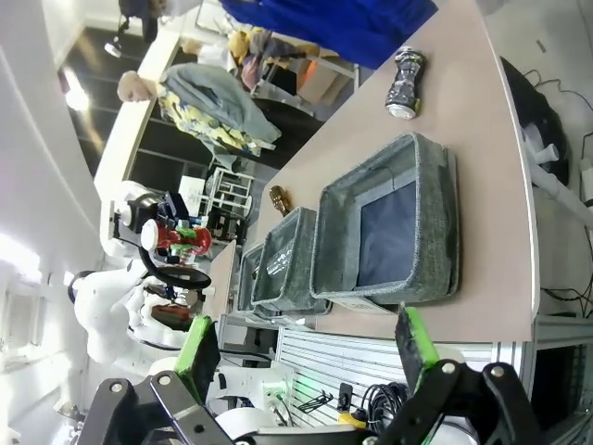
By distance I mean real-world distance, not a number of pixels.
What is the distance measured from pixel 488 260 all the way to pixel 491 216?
0.06 m

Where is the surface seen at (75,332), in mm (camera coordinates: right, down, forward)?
(-3174, 1469, 3945)

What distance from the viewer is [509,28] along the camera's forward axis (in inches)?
49.45

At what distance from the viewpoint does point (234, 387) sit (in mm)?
1064

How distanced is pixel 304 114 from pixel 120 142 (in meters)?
4.45

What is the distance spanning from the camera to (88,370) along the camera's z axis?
4575 millimetres

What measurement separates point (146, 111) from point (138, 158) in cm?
86.6

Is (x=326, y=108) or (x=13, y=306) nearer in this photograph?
(x=13, y=306)

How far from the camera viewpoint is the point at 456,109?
46.6cm

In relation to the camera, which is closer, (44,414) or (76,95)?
(44,414)

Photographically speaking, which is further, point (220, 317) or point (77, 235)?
point (77, 235)

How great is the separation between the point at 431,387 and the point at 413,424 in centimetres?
1.5

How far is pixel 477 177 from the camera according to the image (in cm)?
40.7

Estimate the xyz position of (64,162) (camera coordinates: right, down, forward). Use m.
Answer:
(-2.439, -0.705, 2.897)

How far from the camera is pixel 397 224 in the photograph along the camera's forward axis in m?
0.55

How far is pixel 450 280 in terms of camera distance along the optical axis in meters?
0.41

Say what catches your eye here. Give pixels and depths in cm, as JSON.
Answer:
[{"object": "silver can", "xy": [407, 82], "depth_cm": 54.4}, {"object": "basket", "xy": [435, 223], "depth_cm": 40.5}]

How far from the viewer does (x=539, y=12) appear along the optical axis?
1.05 metres
